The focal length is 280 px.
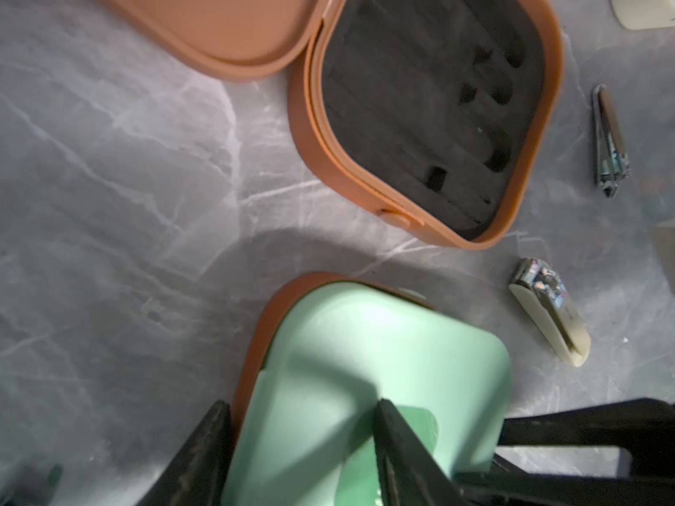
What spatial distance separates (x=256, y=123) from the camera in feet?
0.296

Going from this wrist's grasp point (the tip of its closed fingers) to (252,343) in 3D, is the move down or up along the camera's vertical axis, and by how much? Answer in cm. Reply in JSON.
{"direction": "up", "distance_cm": 2.3}

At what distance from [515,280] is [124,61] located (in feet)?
0.604

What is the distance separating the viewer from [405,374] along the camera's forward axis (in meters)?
0.098

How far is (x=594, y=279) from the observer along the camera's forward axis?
0.203m

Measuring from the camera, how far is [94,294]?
74 mm

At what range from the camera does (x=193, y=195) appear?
84 mm

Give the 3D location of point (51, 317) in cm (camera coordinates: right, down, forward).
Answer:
(-7.9, 1.7, 6.9)

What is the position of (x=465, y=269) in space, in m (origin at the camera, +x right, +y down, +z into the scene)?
(0.060, 0.008, 0.144)

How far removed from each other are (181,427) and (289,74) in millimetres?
115

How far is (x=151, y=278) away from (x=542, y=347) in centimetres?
21.0

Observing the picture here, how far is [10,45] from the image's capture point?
0.201 feet

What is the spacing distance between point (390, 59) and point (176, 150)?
7.9cm

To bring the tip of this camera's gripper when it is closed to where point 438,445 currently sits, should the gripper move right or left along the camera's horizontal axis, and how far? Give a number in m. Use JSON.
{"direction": "right", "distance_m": 0.046}

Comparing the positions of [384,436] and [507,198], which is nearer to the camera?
[384,436]

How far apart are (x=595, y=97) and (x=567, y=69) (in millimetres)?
31

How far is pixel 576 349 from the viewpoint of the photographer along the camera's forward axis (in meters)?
0.184

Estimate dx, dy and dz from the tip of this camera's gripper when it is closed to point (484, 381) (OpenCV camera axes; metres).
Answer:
(0.066, -0.005, 0.021)

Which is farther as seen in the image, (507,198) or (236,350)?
(507,198)

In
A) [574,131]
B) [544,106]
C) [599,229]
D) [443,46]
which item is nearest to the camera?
[443,46]

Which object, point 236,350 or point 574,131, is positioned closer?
point 236,350

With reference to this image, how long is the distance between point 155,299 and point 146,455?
0.156ft

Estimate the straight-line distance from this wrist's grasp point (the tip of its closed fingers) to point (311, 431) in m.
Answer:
0.012

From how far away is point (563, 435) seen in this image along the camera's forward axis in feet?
0.401

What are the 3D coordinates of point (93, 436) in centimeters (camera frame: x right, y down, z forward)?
(-7.3, 5.1, 7.6)

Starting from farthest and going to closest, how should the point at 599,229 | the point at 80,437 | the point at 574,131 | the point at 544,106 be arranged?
the point at 599,229, the point at 574,131, the point at 544,106, the point at 80,437

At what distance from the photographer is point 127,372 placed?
0.079m
